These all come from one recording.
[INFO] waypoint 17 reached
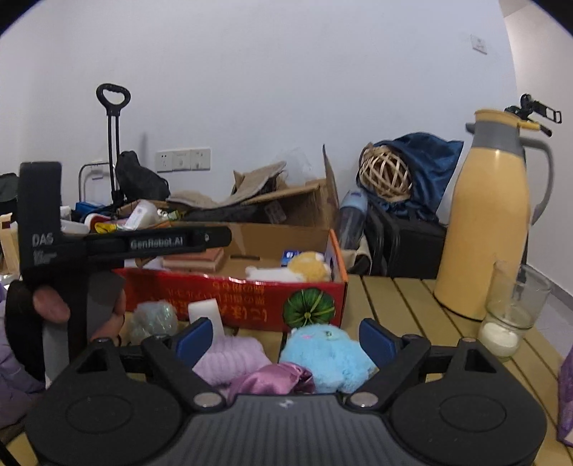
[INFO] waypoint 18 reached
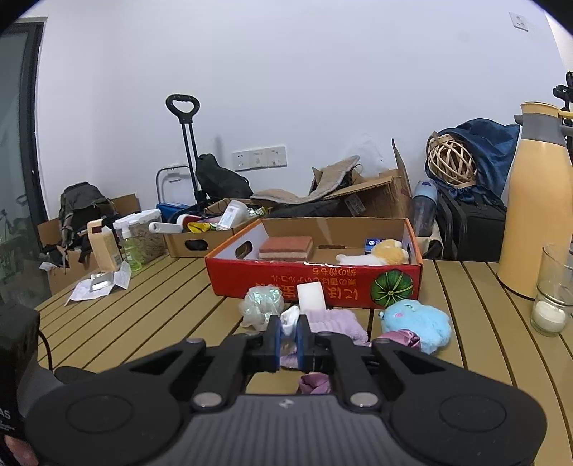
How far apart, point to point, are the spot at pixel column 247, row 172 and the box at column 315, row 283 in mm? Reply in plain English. Approximately 954 mm.
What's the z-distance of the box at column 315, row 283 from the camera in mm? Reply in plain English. Roughly 332 mm.
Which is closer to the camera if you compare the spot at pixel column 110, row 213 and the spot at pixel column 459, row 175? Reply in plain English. The spot at pixel column 459, row 175, by the look of it.
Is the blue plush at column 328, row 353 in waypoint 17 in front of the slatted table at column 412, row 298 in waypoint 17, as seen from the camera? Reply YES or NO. YES
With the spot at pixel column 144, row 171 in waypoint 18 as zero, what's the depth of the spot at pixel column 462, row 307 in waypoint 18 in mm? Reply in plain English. -1008 mm, approximately.
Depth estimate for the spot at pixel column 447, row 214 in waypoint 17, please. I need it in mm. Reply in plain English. 941 mm, roughly.
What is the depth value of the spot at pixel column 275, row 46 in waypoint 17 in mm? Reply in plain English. The depth is 798 mm.
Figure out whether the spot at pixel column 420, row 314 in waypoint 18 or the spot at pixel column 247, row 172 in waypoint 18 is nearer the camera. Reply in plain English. the spot at pixel column 420, row 314 in waypoint 18
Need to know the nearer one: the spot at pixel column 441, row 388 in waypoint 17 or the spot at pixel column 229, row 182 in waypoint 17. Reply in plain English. It's the spot at pixel column 441, row 388 in waypoint 17.
